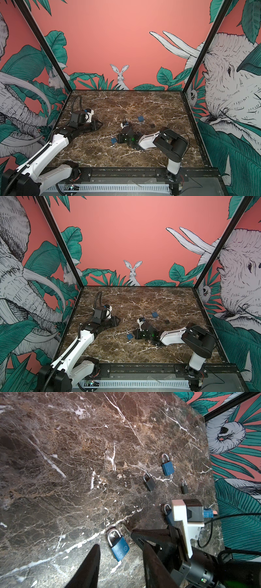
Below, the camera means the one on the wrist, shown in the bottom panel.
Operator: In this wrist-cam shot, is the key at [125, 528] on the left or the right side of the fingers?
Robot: right
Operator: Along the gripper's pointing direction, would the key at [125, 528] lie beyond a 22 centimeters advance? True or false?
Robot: False
